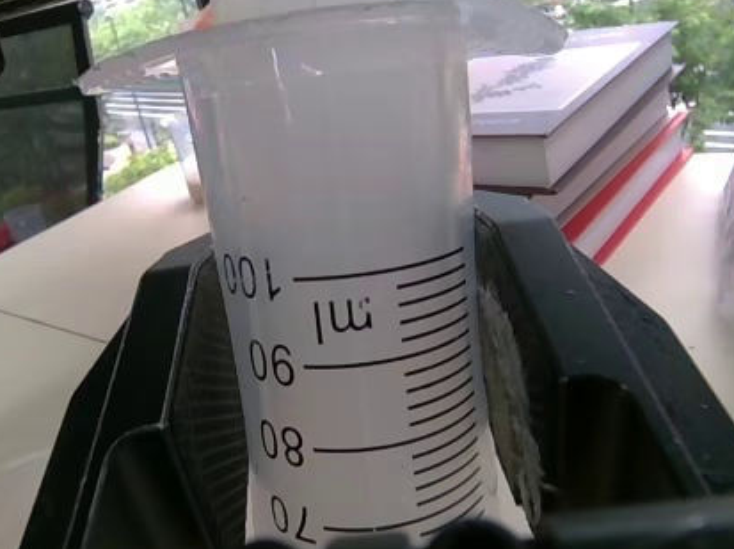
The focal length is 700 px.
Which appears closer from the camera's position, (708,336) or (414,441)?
(414,441)

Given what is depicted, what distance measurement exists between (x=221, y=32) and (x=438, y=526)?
63 millimetres

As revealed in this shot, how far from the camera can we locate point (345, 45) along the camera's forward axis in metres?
0.071

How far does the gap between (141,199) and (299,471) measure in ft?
2.228

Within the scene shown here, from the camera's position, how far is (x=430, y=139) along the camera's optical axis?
0.077m

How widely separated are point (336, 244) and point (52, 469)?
0.116ft

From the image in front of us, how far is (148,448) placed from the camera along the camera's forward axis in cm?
6.1

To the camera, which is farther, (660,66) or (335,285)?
(660,66)

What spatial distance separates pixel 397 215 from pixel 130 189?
2.379 feet

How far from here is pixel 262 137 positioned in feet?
0.241

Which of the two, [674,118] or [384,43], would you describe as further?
[674,118]

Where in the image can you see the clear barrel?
(342, 324)

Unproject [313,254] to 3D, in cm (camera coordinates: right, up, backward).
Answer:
(-0.6, 0.2, -7.6)

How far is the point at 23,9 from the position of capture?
14.6cm

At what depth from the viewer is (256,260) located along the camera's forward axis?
3.05 inches

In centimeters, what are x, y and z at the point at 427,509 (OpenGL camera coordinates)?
(0.7, -2.8, -8.8)

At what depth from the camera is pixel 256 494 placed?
0.297ft

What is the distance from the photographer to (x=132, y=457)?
61mm
